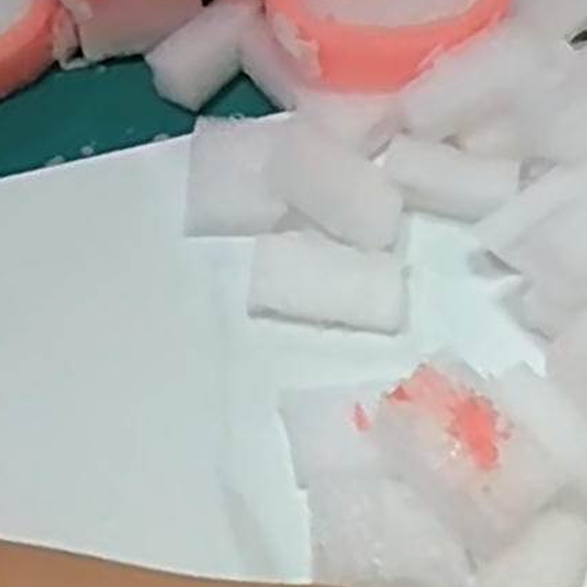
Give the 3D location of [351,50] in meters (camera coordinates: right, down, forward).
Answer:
(0.022, -0.090, 0.387)

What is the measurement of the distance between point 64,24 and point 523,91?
0.192 m

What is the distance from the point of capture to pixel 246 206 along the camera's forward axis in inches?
15.03

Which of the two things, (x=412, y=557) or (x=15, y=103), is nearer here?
(x=412, y=557)

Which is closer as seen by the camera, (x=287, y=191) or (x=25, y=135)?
(x=287, y=191)

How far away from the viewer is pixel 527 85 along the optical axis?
0.368m

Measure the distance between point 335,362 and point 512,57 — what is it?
0.125m

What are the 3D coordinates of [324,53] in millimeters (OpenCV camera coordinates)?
(12, -89, 388)

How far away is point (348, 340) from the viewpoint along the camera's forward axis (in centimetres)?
37.4

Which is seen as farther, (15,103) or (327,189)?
(15,103)

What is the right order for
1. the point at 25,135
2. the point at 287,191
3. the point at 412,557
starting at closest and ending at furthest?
the point at 412,557, the point at 287,191, the point at 25,135

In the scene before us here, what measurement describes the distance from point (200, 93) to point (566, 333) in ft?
0.597

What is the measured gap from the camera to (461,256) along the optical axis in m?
0.397

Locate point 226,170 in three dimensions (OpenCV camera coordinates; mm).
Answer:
(-25, -45, 382)

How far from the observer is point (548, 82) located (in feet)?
1.196

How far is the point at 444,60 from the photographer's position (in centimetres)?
38.0

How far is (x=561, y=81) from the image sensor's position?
1.189 ft

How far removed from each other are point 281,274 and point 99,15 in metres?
0.146

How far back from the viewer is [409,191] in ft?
1.285

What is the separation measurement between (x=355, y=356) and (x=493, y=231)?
0.212 feet

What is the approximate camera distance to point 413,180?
390 mm

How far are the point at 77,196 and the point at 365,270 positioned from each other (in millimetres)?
113

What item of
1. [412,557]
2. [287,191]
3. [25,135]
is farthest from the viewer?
[25,135]
